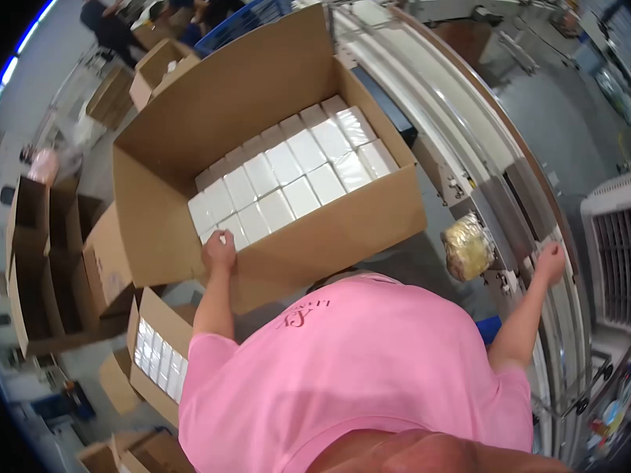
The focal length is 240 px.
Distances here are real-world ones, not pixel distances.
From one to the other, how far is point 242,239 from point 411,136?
0.518m

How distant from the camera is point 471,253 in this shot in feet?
1.452

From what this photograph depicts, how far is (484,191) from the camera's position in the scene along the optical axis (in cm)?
46.0

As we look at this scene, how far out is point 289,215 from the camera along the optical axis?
0.617m

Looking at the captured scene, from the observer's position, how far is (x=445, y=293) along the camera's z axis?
41.17 inches

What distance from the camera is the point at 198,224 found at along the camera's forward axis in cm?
66.6

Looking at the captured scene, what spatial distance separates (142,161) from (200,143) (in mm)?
185

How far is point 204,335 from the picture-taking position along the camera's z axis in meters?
0.314

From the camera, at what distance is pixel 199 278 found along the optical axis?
58.6cm

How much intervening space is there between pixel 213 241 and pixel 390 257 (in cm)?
83.2

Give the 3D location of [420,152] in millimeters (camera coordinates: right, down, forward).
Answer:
(276, -225, 576)

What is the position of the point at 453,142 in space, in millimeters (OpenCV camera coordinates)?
(322, -224, 473)

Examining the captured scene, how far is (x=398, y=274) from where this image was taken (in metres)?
1.070

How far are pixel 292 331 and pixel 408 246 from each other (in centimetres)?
93.5

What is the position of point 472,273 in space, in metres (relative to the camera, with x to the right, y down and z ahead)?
(0.345, 0.083, 0.448)

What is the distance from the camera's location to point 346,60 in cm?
60.4
